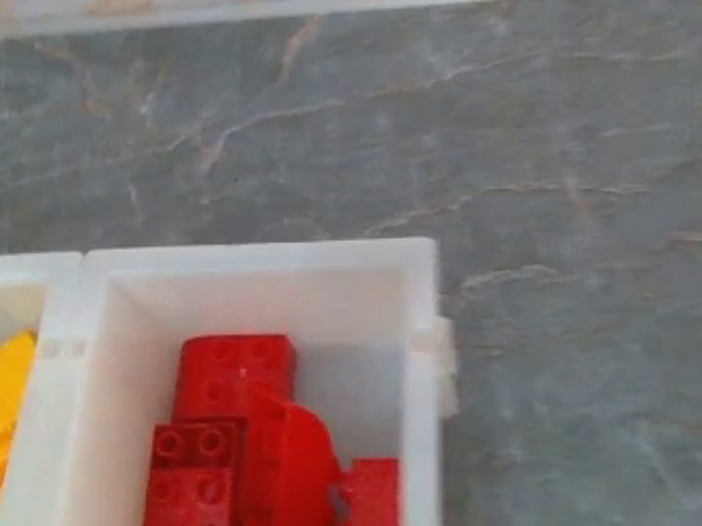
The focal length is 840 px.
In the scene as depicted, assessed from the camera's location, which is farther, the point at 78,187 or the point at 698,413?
the point at 78,187

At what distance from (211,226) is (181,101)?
7.5 cm

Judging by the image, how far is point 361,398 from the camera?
326 millimetres

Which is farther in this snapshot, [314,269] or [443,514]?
[443,514]

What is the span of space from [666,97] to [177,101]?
23.3 cm

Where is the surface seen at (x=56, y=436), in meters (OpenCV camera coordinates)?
(-0.090, 0.053, 0.263)

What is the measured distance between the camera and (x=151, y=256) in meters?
0.283

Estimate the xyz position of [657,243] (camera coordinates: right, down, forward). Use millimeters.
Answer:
(125, -8, 340)

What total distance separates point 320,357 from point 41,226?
15.8cm

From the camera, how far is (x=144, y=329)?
0.308 m

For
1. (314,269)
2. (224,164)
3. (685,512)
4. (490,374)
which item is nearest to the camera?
(314,269)

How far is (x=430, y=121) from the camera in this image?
15.09 inches

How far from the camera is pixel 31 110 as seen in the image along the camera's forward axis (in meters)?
0.428

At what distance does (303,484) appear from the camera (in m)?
0.286

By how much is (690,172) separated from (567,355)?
9.7cm

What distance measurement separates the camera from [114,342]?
286mm

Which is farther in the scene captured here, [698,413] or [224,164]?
[224,164]

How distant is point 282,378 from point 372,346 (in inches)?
1.43

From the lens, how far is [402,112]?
388 millimetres

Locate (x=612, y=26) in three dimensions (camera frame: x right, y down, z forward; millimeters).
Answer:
(125, -112, 389)

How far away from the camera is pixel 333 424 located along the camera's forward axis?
1.068ft

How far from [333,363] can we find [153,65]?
19.6cm

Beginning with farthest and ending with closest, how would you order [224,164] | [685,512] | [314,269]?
[224,164]
[685,512]
[314,269]
